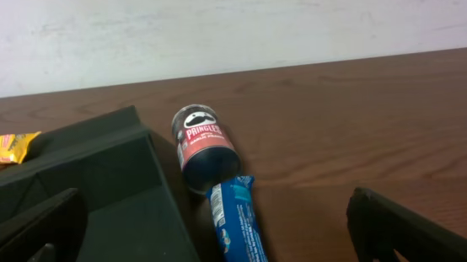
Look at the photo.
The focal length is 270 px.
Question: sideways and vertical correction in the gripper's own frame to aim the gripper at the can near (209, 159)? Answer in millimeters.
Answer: left: 5 millimeters / down: 98 millimeters

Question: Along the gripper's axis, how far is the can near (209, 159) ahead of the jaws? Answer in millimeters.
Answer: 170 millimeters

